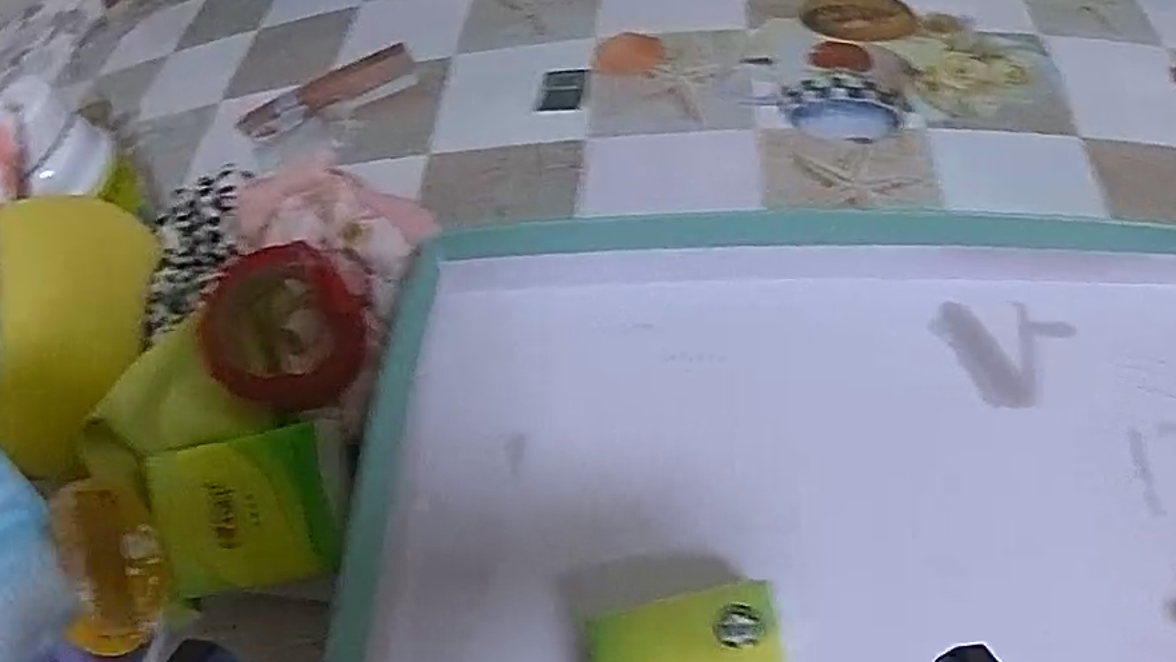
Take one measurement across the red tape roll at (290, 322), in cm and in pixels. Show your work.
True size ≈ 5.4 cm
Edges: (248, 404), (324, 252)
Size in pixels = √((324 - 248)² + (404 - 252)²) = 170 px
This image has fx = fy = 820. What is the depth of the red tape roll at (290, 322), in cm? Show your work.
Distance from the camera = focal length × true size / size in pixels = 820 × 5.4 / 170 = 26.0 cm
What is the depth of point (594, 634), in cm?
19.5
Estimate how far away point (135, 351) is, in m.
0.265
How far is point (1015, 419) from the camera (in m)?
0.220
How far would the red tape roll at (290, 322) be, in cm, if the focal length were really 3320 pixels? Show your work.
Distance from the camera = focal length × true size / size in pixels = 3320 × 5.4 / 170 = 105.5 cm
